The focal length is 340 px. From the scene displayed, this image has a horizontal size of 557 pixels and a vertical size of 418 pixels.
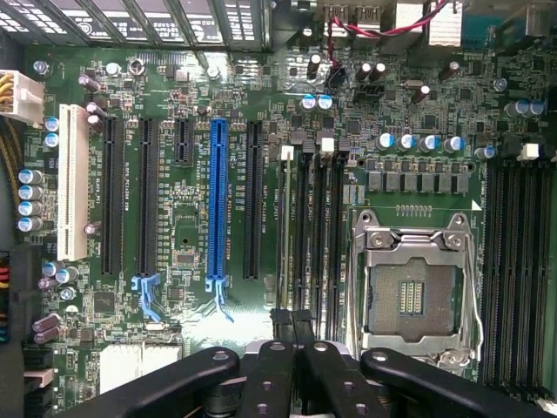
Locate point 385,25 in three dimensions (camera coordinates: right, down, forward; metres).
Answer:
(0.059, -0.103, 0.186)

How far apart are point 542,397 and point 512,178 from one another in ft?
0.425

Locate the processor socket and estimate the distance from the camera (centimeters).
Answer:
[413, 296], 20.2 centimeters

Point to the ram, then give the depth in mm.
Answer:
[285,235], 202 mm

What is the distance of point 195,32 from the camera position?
0.595ft

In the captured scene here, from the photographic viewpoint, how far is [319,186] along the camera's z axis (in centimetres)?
20.0

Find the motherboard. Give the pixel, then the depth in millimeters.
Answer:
[183,218], 201 millimeters

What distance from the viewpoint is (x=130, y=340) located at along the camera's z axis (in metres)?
0.202

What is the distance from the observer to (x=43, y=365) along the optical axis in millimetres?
197

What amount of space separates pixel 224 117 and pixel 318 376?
0.507 ft

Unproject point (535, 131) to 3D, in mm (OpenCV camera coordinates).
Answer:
(156, -49, 205)

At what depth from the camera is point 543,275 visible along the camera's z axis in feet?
0.672

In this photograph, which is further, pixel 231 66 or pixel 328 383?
pixel 231 66

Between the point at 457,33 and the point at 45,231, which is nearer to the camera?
the point at 457,33

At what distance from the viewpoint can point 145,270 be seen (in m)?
0.197

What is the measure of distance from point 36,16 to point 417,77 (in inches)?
8.14

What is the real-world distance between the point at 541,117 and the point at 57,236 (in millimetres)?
297

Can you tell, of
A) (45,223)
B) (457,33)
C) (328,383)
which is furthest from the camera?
(45,223)

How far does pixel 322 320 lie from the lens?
203 mm

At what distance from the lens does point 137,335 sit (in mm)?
202
